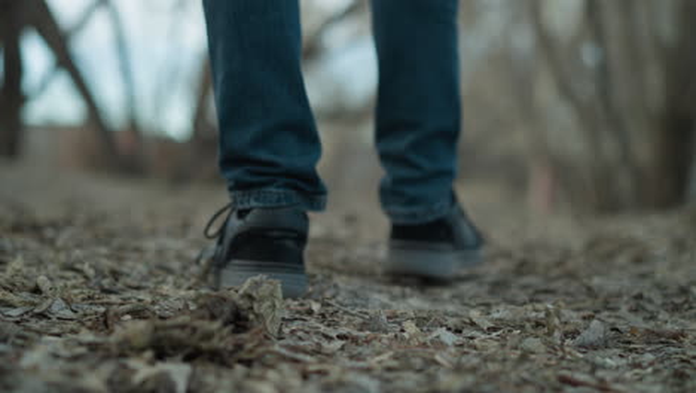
depth reading for the black sneaker @ <261, 247>	4.2 feet
real distance the denim cuff @ <275, 200> to the black sneaker @ <261, 247>	0.2 feet
distance from camera to the rubber sole of shoe @ <429, 261>	5.0 feet
